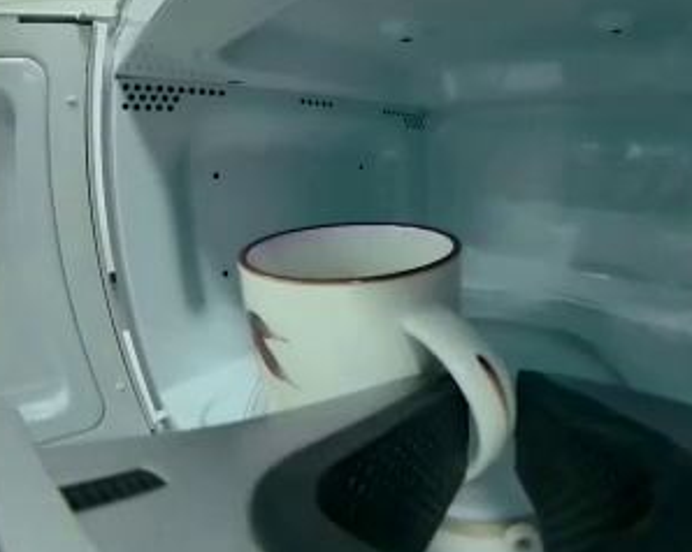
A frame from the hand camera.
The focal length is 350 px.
the white cup @ x=344, y=309 to point x=342, y=314 straight line - 3 mm
point x=279, y=337 / point x=296, y=100 distance - 190 mm
depth to the white cup @ x=344, y=309 - 97 mm
point x=342, y=314 distance from lens - 100 mm
